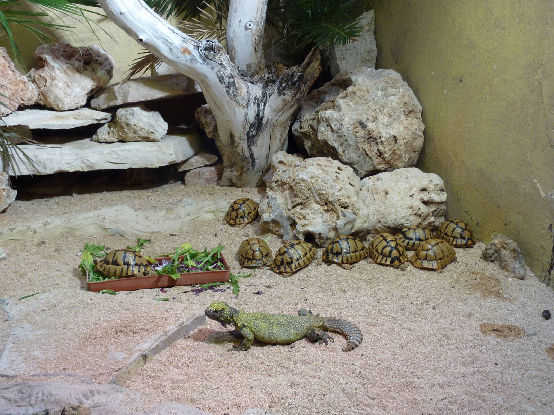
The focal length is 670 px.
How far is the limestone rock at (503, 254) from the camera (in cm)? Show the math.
Edge pixels: (481, 252), (525, 276)
True size ≈ 11.6 cm
Size in pixels = sqrt((525 - 481)^2 + (276 - 252)^2) = 50 px
Distance from the camera = focal length * true size / size in pixels = 670 * 11.6 / 50 = 155.4 cm
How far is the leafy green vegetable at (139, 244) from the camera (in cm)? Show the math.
Edge pixels: (127, 247), (151, 241)
True size ≈ 6.5 cm
Size in pixels = sqrt((151 - 127)^2 + (247 - 241)^2) = 25 px
Distance from the camera = focal length * true size / size in pixels = 670 * 6.5 / 25 = 174.2 cm
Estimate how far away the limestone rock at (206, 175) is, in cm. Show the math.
Edge pixels: (184, 179), (222, 170)
True size ≈ 14.3 cm
Size in pixels = sqrt((222 - 184)^2 + (179 - 170)^2) = 39 px
Distance from the camera = focal length * true size / size in pixels = 670 * 14.3 / 39 = 245.7 cm
